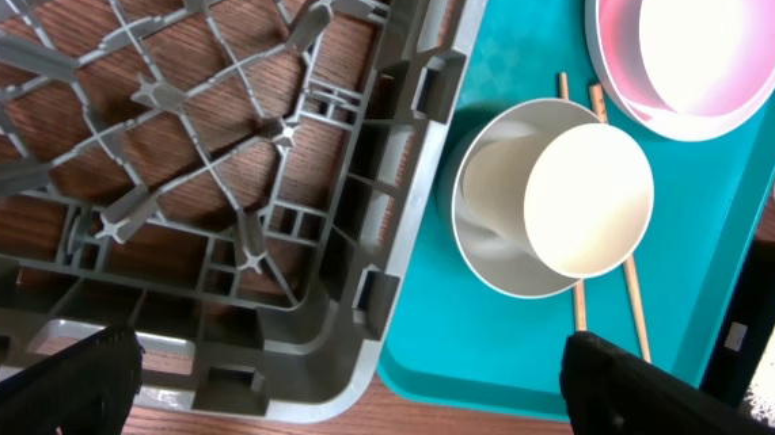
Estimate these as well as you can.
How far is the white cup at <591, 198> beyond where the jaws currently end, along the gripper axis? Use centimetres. That'd be 12.3 centimetres.
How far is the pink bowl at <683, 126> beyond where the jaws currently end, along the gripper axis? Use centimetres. That'd be 24.0 centimetres.
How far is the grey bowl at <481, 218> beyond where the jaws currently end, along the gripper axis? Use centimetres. That'd be 15.3 centimetres.
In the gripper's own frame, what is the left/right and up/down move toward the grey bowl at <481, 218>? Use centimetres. The sideways and vertical offset from the gripper's axis to the grey bowl at <481, 218> is 7.5 centimetres to the right and 5.4 centimetres down.
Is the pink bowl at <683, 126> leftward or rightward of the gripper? Right for the pink bowl at <683, 126>.
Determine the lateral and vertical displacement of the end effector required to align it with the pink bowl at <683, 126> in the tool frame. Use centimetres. The sideways and vertical offset from the gripper's axis to the pink bowl at <683, 126> is 24.3 centimetres to the right and 2.5 centimetres down.
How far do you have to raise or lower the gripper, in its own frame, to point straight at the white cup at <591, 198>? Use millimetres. The up/down move of the end effector in its own frame that lines it up with the white cup at <591, 198> is 26 millimetres down.
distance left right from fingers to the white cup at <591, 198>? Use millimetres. For the white cup at <591, 198>: 118 millimetres to the right.
